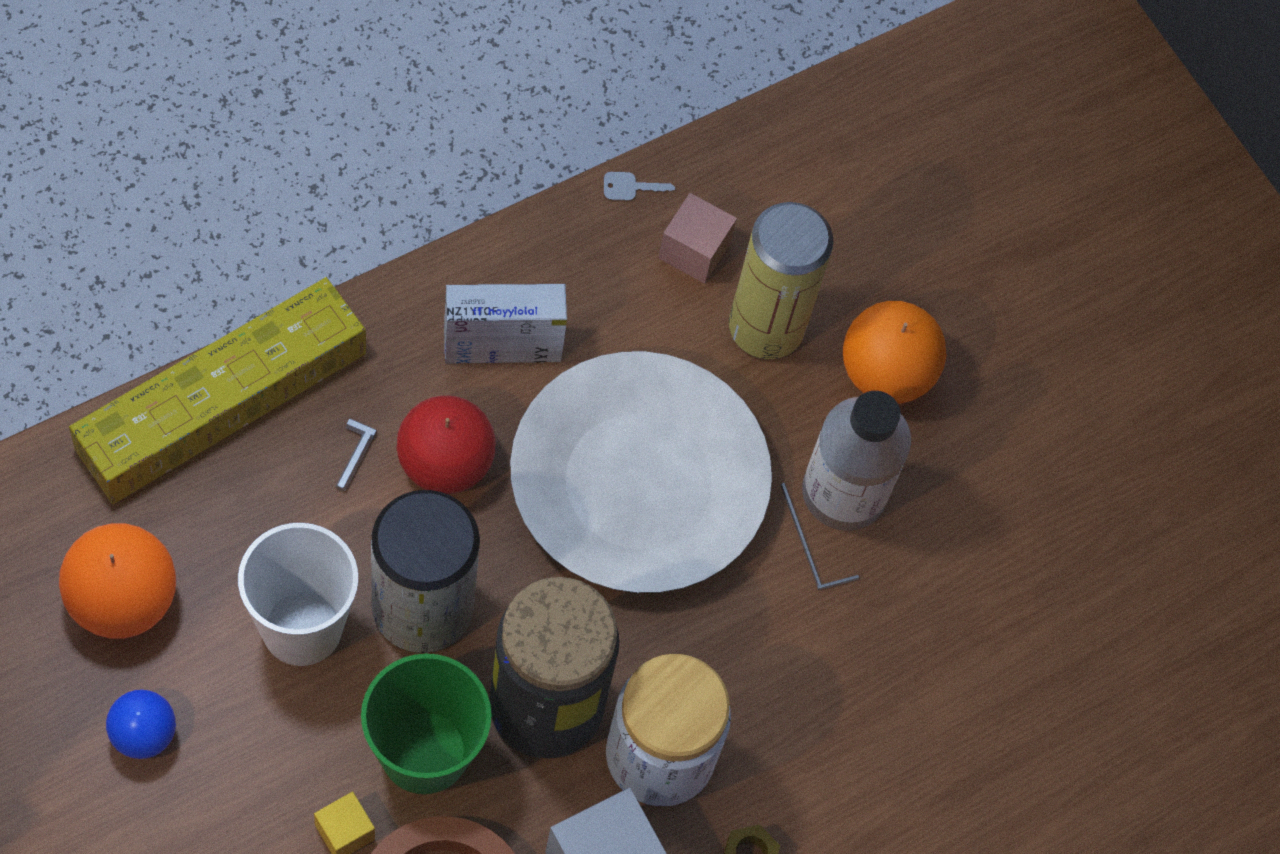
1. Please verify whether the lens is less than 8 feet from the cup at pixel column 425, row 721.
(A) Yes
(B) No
(A) Yes
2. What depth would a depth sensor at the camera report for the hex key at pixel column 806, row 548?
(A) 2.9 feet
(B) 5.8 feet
(B) 5.8 feet
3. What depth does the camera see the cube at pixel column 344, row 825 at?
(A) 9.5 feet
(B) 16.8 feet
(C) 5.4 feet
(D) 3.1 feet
(C) 5.4 feet
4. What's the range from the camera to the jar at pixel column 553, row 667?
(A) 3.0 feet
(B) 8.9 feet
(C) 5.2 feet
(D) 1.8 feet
(C) 5.2 feet
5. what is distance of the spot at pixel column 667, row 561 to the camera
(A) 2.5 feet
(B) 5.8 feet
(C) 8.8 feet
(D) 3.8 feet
(B) 5.8 feet
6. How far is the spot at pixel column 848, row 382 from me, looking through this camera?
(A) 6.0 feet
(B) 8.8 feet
(A) 6.0 feet
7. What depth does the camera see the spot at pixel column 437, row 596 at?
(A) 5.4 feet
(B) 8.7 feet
(A) 5.4 feet
